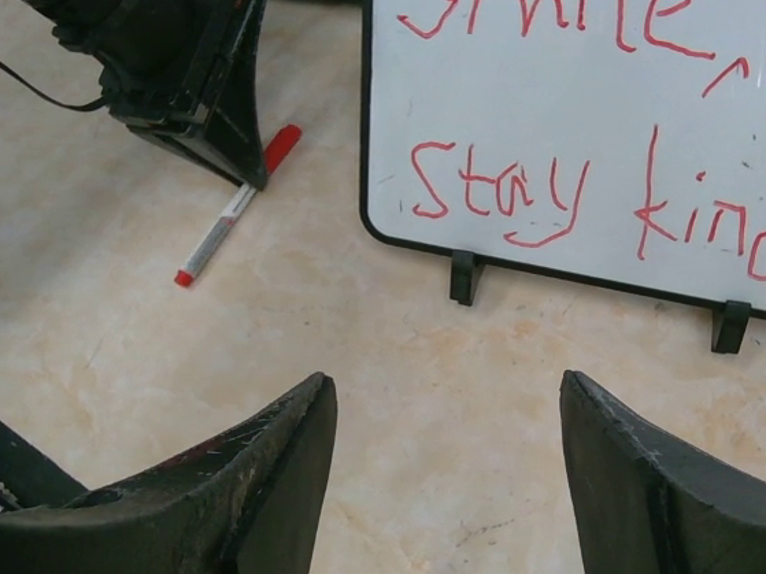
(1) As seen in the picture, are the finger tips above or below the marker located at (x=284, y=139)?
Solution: below
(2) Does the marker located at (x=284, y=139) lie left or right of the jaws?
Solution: left
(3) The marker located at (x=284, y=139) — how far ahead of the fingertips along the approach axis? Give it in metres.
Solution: 0.285m
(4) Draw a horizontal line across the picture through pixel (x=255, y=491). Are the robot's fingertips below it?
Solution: no
